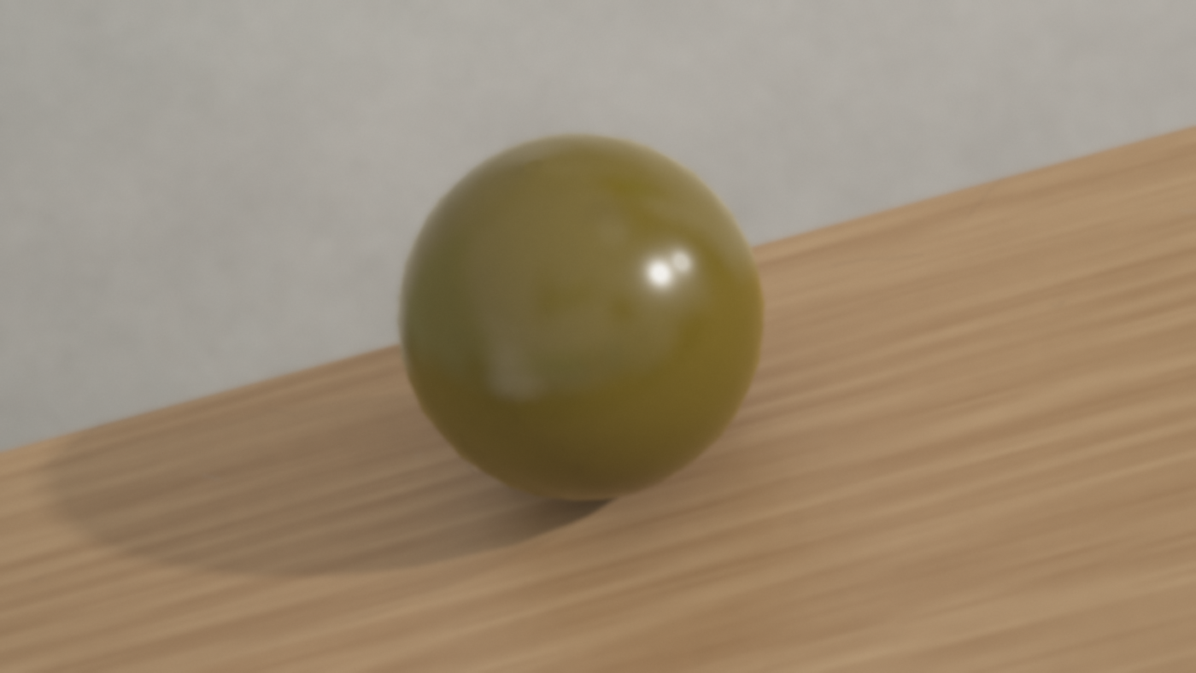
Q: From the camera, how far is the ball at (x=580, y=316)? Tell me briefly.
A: Somewhere near 177 mm.
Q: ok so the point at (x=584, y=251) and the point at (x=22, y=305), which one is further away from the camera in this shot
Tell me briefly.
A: My answer is the point at (x=22, y=305).
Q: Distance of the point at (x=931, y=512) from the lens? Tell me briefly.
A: The point at (x=931, y=512) sits about 196 mm away.
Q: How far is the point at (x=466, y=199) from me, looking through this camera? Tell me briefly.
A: 189 mm.
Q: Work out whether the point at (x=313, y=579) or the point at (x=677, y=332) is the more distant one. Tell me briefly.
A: The point at (x=313, y=579), I'd say.
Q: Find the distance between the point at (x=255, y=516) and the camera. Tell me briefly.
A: Estimated at 231 mm.
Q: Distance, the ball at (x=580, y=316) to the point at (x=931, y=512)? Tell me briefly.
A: ~63 mm
